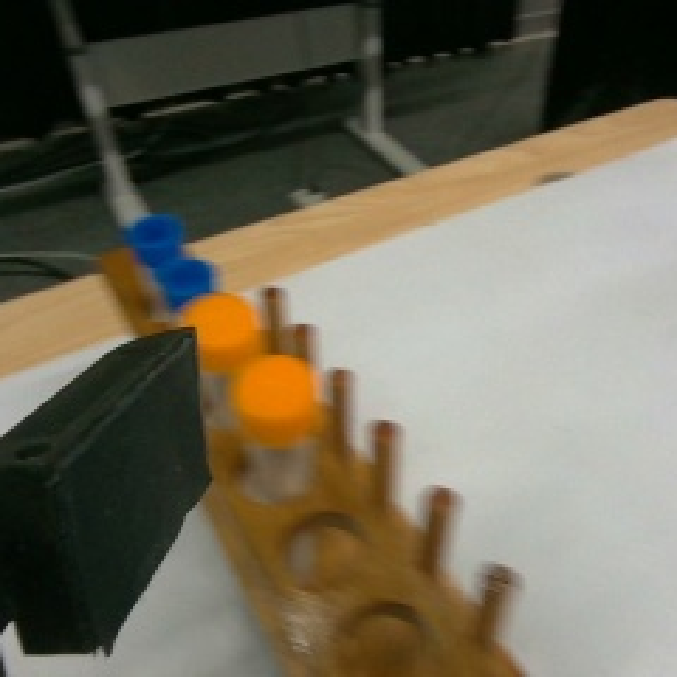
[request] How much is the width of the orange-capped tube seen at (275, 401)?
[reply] Approximately 1.8 cm.
